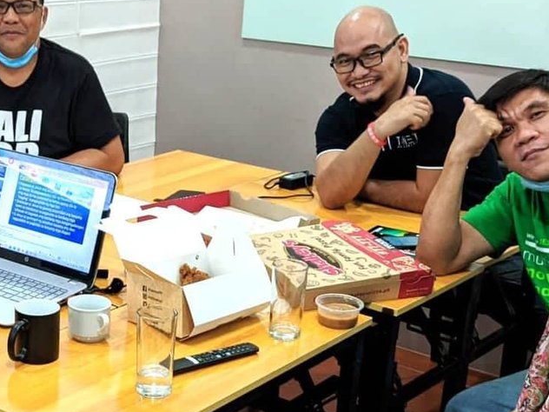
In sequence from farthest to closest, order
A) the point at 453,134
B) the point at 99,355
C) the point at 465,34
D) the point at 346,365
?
the point at 465,34 > the point at 453,134 > the point at 346,365 > the point at 99,355

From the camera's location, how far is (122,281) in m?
2.37

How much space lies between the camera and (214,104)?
436 centimetres

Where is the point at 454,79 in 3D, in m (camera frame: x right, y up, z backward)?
(0.54, 0.38, -3.18)

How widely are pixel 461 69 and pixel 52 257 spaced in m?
1.96

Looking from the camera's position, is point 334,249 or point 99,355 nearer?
point 99,355

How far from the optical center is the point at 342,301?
2272mm

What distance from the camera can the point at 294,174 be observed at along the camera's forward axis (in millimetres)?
3345

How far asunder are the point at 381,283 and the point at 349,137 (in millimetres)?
964

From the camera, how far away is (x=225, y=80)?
4315mm

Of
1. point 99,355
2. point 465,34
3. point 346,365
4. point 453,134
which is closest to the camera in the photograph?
point 99,355

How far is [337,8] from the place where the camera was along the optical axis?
13.0ft

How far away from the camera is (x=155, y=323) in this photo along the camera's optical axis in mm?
2047

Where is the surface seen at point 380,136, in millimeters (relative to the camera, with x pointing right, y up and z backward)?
(301, 199, -2958)

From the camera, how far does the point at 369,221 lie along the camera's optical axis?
3.01 metres

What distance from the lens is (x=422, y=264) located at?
8.47ft

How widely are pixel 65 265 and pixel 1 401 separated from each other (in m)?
0.60

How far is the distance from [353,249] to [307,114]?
167cm

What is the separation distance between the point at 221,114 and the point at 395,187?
1417 mm

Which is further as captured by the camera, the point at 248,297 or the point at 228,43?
the point at 228,43

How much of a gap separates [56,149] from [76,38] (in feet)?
2.88

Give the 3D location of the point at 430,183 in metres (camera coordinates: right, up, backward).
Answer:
(0.45, 0.06, -3.05)
